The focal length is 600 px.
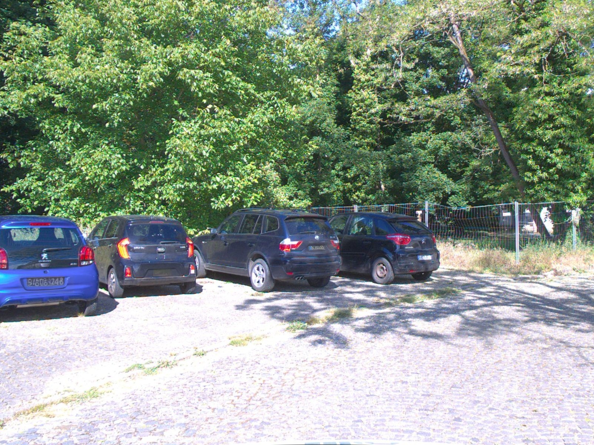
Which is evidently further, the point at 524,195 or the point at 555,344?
the point at 524,195

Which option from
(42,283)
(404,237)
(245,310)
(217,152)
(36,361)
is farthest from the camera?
(217,152)

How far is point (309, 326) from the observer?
8.90 metres

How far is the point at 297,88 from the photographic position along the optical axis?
19.9m

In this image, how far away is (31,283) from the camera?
8.61 metres

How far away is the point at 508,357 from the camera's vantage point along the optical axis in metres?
6.83

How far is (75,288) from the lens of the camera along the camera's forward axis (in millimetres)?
8859

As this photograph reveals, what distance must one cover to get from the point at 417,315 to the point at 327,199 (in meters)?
28.2

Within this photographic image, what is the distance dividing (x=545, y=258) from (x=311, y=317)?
11115 mm

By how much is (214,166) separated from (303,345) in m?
12.2

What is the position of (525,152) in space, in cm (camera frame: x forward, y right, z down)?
(2016, 780, -228)

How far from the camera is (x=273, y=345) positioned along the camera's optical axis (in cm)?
756

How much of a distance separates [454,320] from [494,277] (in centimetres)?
767

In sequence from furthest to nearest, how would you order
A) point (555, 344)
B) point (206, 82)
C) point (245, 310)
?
point (206, 82) > point (245, 310) > point (555, 344)

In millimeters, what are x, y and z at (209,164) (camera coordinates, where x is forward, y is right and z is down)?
(18848, -2719, -1740)

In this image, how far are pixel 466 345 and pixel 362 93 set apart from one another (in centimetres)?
3245

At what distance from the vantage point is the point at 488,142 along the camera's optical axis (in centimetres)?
3339

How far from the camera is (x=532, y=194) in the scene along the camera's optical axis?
2080 centimetres

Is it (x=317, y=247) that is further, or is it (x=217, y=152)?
(x=217, y=152)

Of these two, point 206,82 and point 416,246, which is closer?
point 416,246

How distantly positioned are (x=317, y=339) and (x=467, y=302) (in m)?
4.68

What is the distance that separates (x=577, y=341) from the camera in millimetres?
7691

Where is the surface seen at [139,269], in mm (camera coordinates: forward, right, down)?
(10982, -2853, 807)
